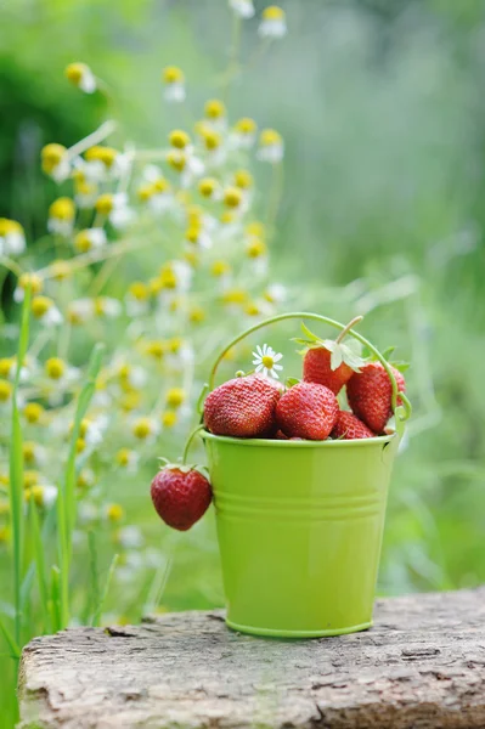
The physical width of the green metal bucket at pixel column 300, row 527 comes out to 7cm.
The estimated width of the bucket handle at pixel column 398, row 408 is 8cm.
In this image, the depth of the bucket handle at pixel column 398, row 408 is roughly 61cm.
